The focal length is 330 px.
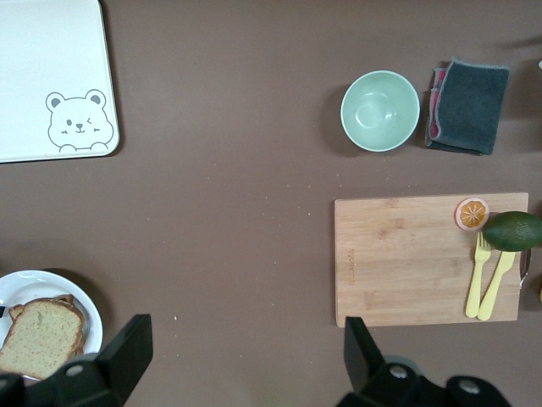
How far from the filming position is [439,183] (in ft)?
1.85

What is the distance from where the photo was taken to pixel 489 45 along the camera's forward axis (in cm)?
52.5

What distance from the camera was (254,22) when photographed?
0.53 metres

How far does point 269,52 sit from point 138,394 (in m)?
0.70

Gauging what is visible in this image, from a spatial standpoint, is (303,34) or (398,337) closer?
(303,34)

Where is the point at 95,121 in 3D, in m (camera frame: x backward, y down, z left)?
(-0.558, -0.143, 0.305)

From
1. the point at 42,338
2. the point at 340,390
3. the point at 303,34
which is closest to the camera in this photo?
the point at 303,34

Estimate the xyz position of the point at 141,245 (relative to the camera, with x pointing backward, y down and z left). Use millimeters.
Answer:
(-599, 74, 242)

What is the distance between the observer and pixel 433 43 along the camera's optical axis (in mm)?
527

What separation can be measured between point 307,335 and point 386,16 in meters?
0.57

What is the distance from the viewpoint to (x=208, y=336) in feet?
2.06

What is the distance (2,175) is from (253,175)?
0.45m

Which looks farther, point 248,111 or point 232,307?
point 232,307

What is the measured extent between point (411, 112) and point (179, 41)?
39.0 centimetres

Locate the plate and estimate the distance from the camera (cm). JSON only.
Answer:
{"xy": [21, 284], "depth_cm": 59.9}

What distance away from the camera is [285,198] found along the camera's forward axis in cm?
57.7

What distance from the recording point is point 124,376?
12.2 cm

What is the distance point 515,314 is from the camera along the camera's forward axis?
59.2cm
